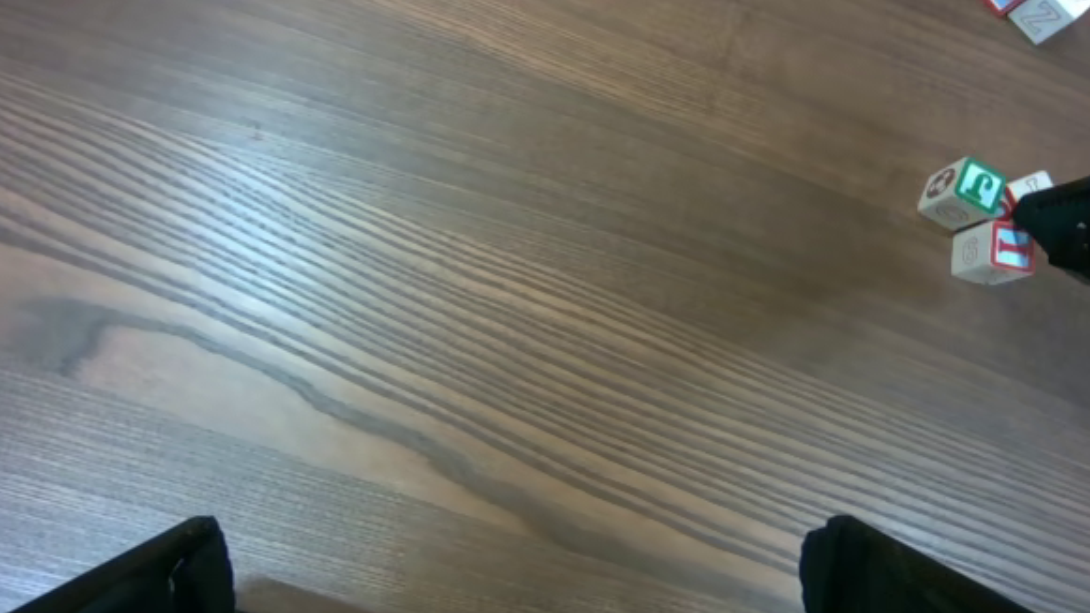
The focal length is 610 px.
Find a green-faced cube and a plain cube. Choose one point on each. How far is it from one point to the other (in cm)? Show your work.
Green-faced cube: pixel (965, 186), depth ≈ 36.7 cm
Plain cube: pixel (995, 246), depth ≈ 36.1 cm
Gap across the image ≈ 4.0 cm
Depth gap = 36.7 - 36.1 = 0.6 cm
Straight-line distance = sqrt(gap across the image^2 + depth gap^2) = sqrt(4.0^2 + 0.6^2) = 4.0 cm
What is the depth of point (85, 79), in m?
0.350
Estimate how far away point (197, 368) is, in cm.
32.8
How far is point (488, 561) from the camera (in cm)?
32.6
